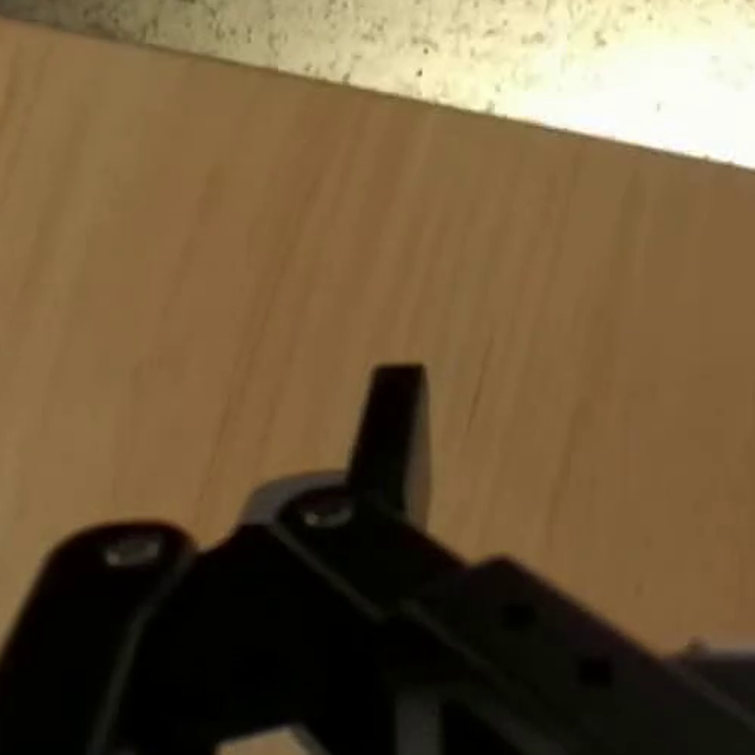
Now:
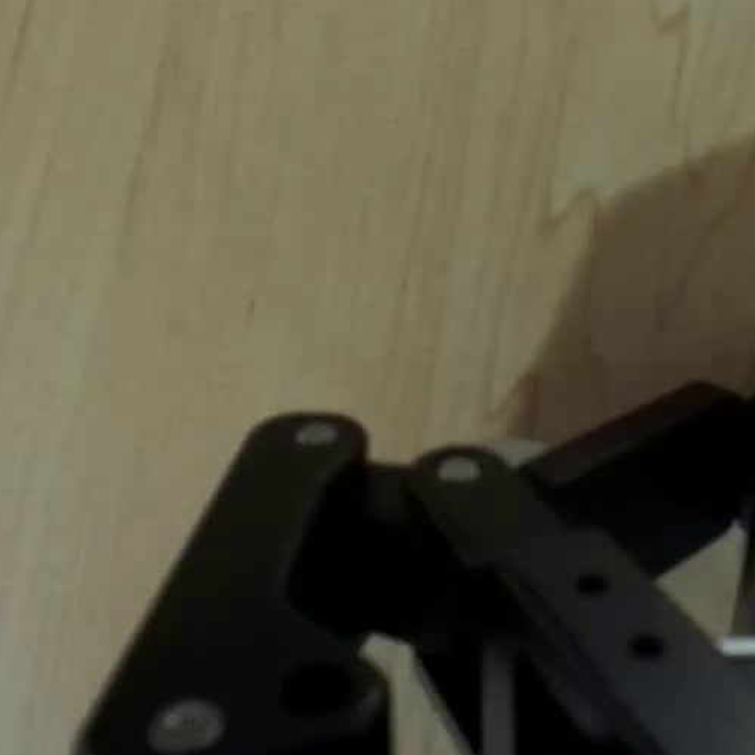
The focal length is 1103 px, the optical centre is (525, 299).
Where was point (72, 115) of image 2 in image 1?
[517, 453]
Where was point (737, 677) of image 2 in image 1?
on the gripper
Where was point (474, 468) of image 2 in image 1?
on the gripper
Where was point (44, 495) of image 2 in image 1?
hidden
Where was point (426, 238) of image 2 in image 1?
out of view
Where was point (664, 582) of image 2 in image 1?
on the gripper
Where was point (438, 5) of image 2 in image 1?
out of view
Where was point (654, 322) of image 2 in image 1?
out of view
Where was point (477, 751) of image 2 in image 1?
on the gripper
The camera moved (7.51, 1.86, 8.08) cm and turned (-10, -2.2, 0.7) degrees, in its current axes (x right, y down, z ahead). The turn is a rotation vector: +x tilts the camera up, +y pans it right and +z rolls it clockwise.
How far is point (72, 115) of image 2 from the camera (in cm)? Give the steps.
Match in image 1: (517, 453)
Lens distortion: small
Corrected for the turn = (517, 453) rotated by (10, 2.2, -0.7) degrees = (560, 259)
Parallax in x = 560 − 72 = 488 px
Pixels from centre = 560 − 525 = 35 px
Depth = (focal length × move right − pixels from centre × move ahead) ÷ parallax = (1103 × 7.51 − 35 × 8.08) ÷ 488 = (8283.53 − 282.8) ÷ 488 = 8000.73 ÷ 488 = 16.4 cm
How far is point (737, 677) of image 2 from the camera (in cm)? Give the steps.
Match in image 1: it moves with the camera, so can't triangulate
Depth by eye ≈ 8.3 cm
